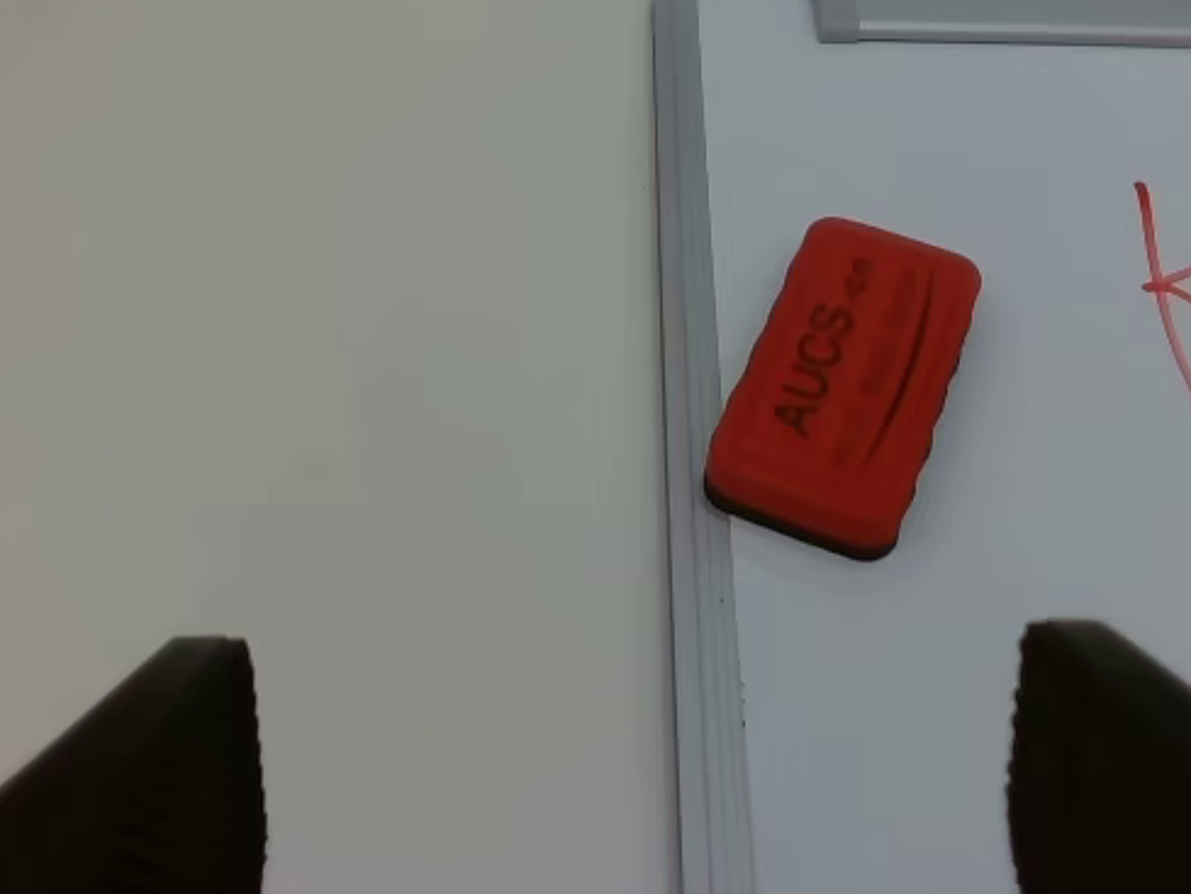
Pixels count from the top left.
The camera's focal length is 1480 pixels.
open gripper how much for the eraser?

Approx. 5.6 centimeters.

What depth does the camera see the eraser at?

Approx. 42.3 centimeters.

